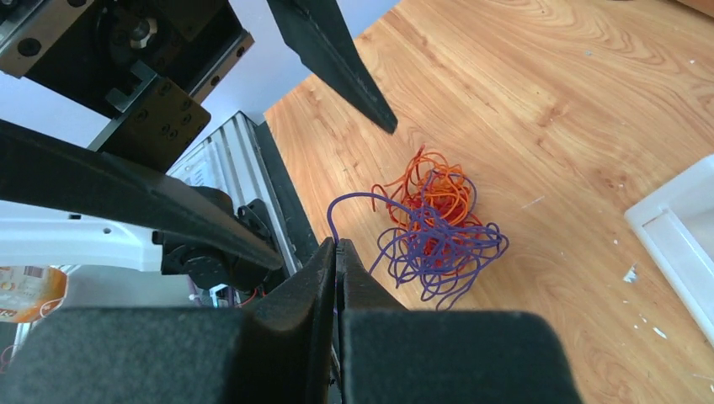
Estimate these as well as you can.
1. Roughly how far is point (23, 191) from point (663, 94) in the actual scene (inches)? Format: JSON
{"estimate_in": 17.4}
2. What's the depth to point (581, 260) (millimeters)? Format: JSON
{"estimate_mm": 296}
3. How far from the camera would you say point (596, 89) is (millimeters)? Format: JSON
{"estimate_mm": 351}
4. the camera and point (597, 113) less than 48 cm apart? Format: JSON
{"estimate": true}
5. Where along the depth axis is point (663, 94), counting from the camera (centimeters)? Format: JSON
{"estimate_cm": 32.0}
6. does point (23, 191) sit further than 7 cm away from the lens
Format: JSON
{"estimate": true}
